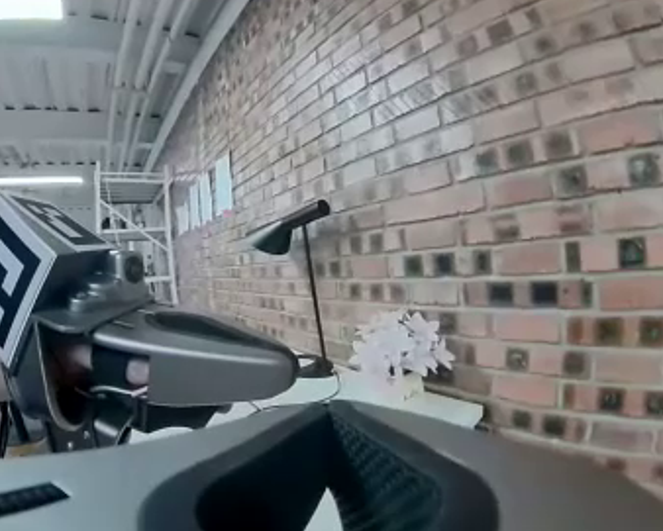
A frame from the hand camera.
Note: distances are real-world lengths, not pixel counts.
**How far is the point at (556, 265) to the point at (344, 57)?**
about 0.722 m

**which one closer to camera, the point at (342, 224) or the point at (210, 8)?**
the point at (342, 224)

**the point at (556, 265) further from lens than the point at (344, 57)**
no

**Depth of the point at (512, 294) from the viewer?**
about 0.472 m

**Depth-wise, which is further back, the point at (277, 355) or the point at (257, 306)?**
the point at (257, 306)

**Measure the straight-line distance from the point at (342, 224) to the point at (210, 8).**
about 2.040 m

